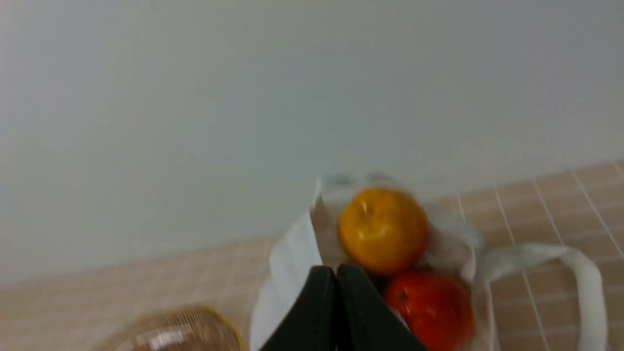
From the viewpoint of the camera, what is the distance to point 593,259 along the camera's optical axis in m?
0.484

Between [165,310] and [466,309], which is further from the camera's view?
[165,310]

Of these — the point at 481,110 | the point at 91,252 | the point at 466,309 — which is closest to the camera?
the point at 466,309

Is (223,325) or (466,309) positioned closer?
(466,309)

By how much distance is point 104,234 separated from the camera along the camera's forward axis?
0.706 metres

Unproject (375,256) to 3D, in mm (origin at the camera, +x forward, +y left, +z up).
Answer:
(372, -53, -65)

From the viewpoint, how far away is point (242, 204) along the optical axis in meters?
0.640

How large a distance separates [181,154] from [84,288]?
0.354 m

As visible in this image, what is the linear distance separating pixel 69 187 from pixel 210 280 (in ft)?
0.796

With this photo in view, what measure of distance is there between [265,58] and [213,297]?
1.138ft

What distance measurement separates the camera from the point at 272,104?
530 millimetres

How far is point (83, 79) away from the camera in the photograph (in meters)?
0.526

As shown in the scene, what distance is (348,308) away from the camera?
9.2 centimetres

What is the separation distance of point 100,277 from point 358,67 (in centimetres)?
58.7

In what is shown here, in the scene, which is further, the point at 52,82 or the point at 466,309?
the point at 52,82

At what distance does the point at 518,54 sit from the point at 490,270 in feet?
0.768

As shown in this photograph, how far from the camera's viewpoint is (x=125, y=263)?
0.755 m

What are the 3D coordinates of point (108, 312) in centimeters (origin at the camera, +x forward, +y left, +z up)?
(68.5, 31.5, -20.5)

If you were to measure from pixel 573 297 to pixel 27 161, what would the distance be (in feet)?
2.295

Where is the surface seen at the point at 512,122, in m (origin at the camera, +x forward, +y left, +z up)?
(0.530, -0.239, 0.068)

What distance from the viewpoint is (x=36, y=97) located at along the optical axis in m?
0.547

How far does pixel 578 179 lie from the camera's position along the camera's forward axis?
585mm

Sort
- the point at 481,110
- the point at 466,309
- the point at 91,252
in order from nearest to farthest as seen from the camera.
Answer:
the point at 466,309 < the point at 481,110 < the point at 91,252
